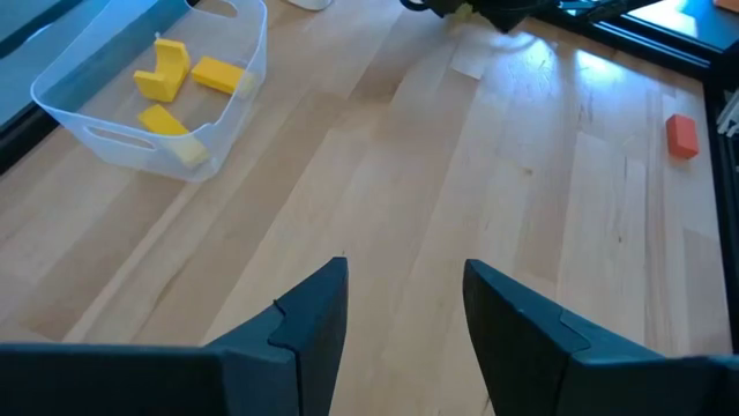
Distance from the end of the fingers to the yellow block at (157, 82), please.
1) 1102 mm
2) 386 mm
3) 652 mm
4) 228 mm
2
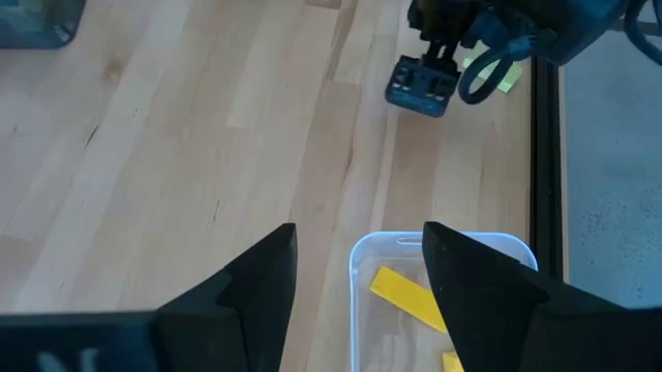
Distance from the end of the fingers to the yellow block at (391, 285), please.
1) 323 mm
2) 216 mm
2
